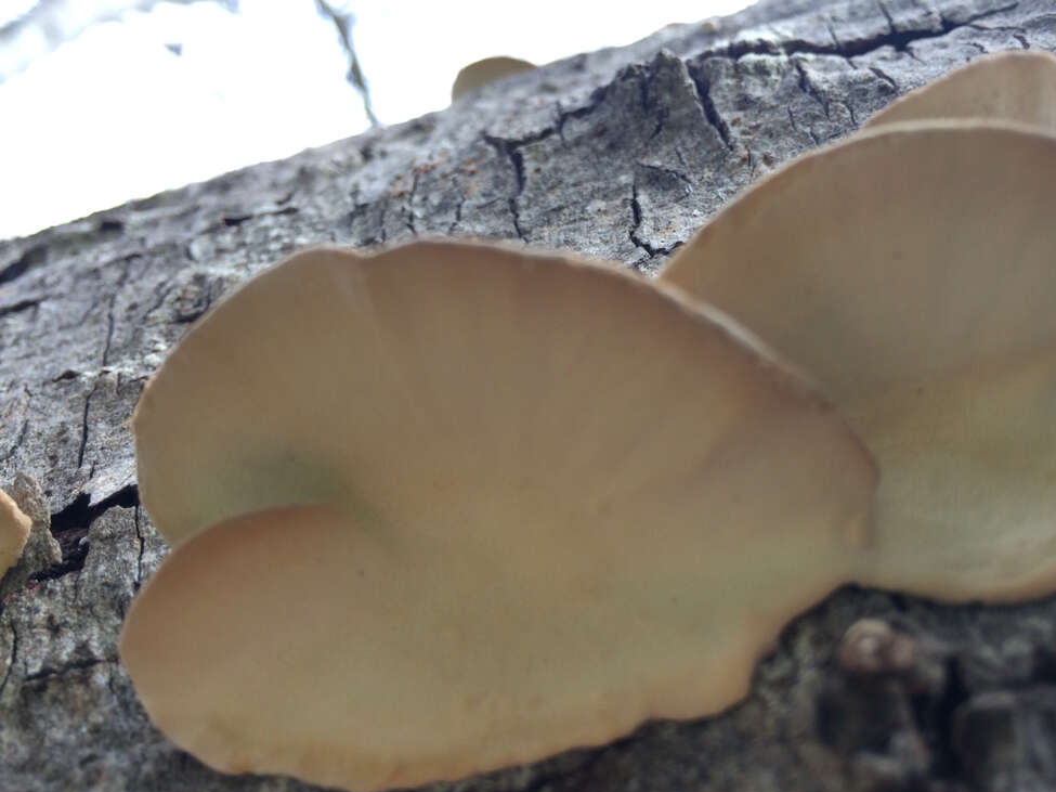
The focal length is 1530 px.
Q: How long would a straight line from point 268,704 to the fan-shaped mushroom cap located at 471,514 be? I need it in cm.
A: 2.5
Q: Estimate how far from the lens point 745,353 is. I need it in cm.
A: 11.5
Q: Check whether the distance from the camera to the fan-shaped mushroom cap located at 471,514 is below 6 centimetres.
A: No
